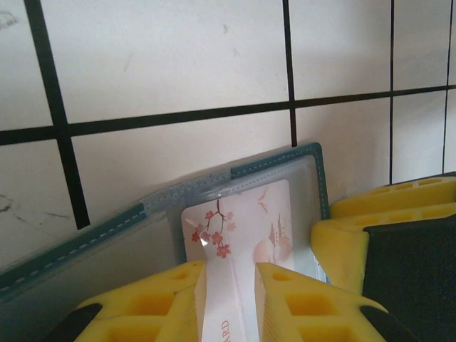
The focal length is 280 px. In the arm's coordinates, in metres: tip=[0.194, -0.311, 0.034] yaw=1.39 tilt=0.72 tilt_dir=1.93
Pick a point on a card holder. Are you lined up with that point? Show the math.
Card holder: pixel (278, 162)
Where the gripper would land if lowered straight down: (199, 255)
Offset right in the picture ≈ 0.046 m
Offset up in the picture ≈ 0.034 m
Picture right, in the arm's axes = (cos(yaw), sin(yaw)) = (cos(1.39), sin(1.39)) = (0.180, 0.984)
Picture up, in the arm's axes = (-sin(yaw), cos(yaw)) = (-0.984, 0.180)
Move = offset right * picture right + offset up * picture up = 0.046 * (0.180, 0.984) + 0.034 * (-0.984, 0.180) = (-0.025, 0.051) m
Goal = tip + move = (0.194, -0.311) + (-0.025, 0.051) = (0.169, -0.260) m
Length of the move = sqrt((-0.025)^2 + 0.051^2) = 0.057 m
Lined up (within 0.02 m)? 0.057 >= 0.02, so no
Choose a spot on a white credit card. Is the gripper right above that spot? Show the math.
White credit card: pixel (239, 228)
Where the gripper would land if lowered straight down: (199, 255)
Offset right in the picture ≈ 0.019 m
Offset up in the picture ≈ 0.008 m
Picture right, in the arm's axes = (cos(yaw), sin(yaw)) = (cos(1.39), sin(1.39)) = (0.180, 0.984)
Picture up, in the arm's axes = (-sin(yaw), cos(yaw)) = (-0.984, 0.180)
Move = offset right * picture right + offset up * picture up = 0.019 * (0.180, 0.984) + 0.008 * (-0.984, 0.180) = (-0.004, 0.020) m
Goal = tip + move = (0.194, -0.311) + (-0.004, 0.020) = (0.190, -0.291) m
Length of the move = sqrt((-0.004)^2 + 0.020^2) = 0.02040 m
Lined up (within 0.02 m)? 0.02040 >= 0.02, so no
